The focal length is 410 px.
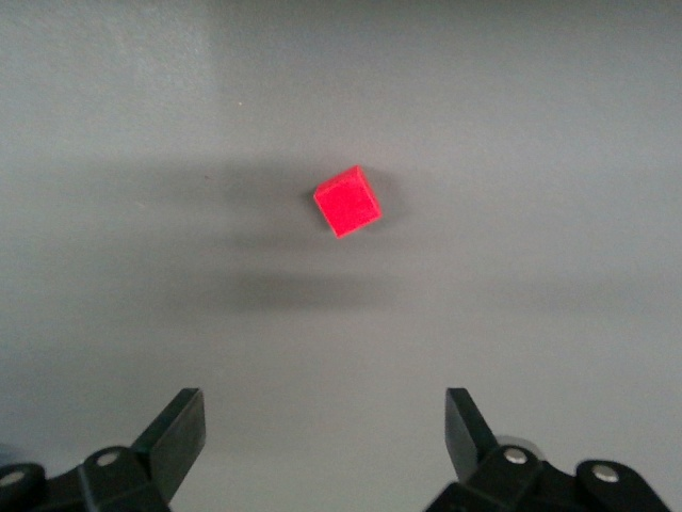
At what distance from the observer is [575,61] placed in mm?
275

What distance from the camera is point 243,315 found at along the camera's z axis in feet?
1.158

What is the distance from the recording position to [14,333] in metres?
0.366

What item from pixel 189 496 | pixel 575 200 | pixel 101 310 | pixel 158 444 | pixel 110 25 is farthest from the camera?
pixel 189 496

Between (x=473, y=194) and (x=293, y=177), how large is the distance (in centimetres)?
13.6

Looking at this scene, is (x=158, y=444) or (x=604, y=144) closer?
(x=158, y=444)

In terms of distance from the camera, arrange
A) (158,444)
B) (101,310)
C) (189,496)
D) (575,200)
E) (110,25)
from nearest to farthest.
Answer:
(158,444), (110,25), (575,200), (101,310), (189,496)

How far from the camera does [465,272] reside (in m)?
0.333

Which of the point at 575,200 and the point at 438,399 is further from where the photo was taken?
the point at 438,399

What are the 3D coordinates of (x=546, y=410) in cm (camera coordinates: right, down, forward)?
(18.9, 14.2, 38.2)

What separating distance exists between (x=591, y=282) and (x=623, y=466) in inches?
10.84

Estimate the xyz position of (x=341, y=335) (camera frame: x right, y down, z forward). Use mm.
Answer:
(-2, 67, 358)

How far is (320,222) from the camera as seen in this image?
0.321 meters

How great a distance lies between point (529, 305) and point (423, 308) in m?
0.088

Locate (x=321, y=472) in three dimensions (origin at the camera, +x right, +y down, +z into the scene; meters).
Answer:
(-0.023, 0.218, 0.418)

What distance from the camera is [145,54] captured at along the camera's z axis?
28.0cm

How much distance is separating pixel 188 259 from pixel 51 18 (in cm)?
18.6

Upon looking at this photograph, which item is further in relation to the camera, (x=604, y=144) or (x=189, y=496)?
(x=189, y=496)

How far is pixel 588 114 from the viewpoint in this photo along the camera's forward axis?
0.287 meters

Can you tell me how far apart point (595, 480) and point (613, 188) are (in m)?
0.276

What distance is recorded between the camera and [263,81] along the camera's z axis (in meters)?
0.285

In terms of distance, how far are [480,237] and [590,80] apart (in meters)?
0.130

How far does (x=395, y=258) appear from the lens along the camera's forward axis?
0.330 metres
